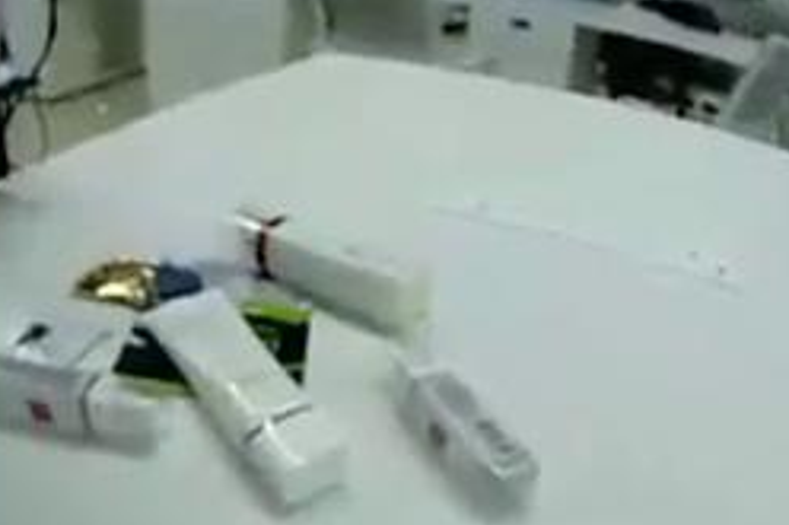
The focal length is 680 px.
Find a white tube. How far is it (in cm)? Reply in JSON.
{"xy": [275, 427], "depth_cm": 32.2}
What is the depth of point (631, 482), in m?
0.337
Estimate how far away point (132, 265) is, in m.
0.508
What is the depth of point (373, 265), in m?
0.446
